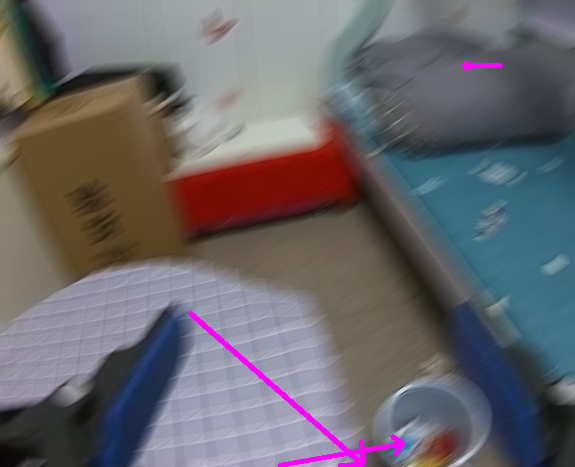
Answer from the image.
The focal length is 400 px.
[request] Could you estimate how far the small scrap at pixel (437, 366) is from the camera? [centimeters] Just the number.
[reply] 114.9
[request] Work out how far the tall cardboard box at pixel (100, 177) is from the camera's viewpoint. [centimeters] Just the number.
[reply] 113.5
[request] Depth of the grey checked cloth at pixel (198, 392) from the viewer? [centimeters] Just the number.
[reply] 46.2
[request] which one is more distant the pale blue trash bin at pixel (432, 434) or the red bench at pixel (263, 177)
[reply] red bench
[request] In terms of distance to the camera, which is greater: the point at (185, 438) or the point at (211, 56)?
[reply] point at (211, 56)
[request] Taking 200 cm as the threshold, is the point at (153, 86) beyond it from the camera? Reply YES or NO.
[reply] NO.
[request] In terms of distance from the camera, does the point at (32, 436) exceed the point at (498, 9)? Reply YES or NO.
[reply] NO.
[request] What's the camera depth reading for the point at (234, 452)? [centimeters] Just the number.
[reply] 39.6
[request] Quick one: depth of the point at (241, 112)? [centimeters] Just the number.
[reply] 182.9
